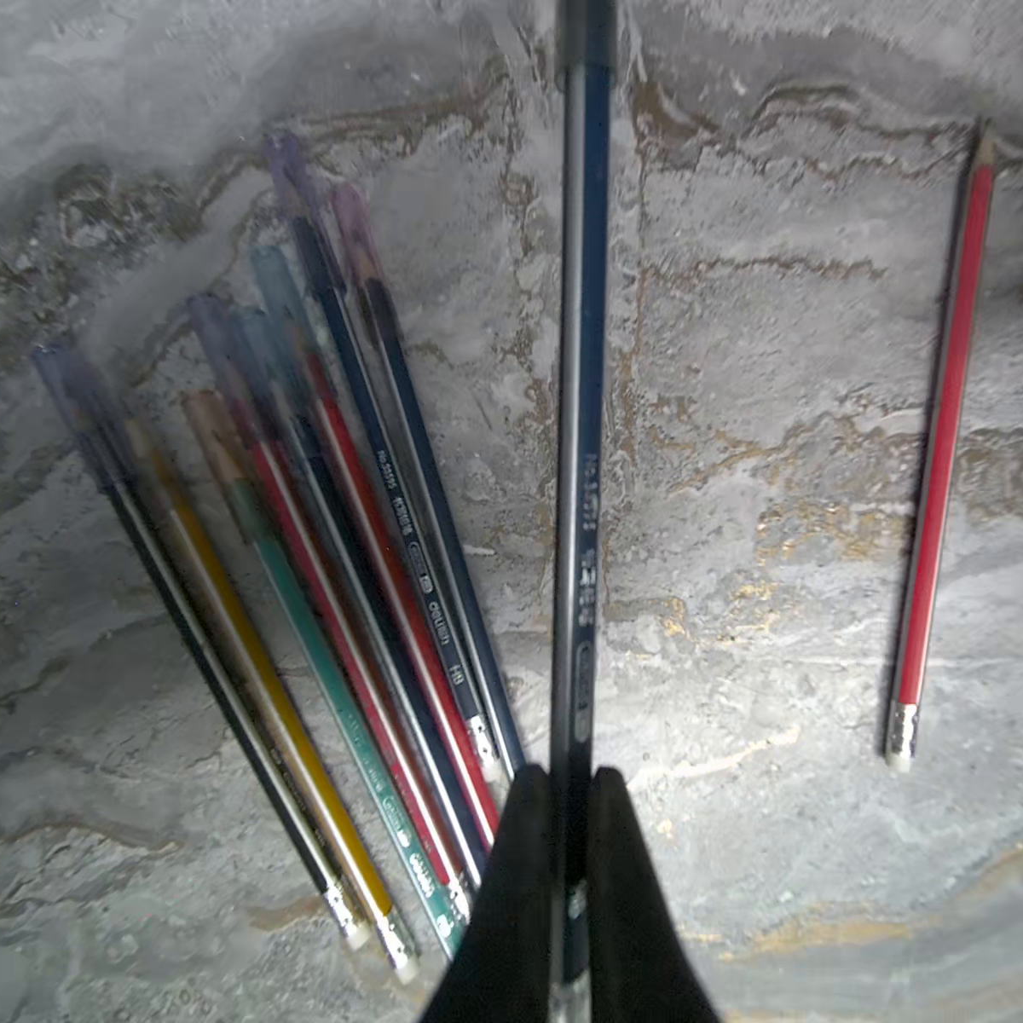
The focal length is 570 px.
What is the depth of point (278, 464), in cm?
18.0
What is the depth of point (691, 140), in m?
0.18
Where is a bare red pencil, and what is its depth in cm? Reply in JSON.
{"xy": [972, 236], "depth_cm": 17.5}
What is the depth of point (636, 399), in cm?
17.8
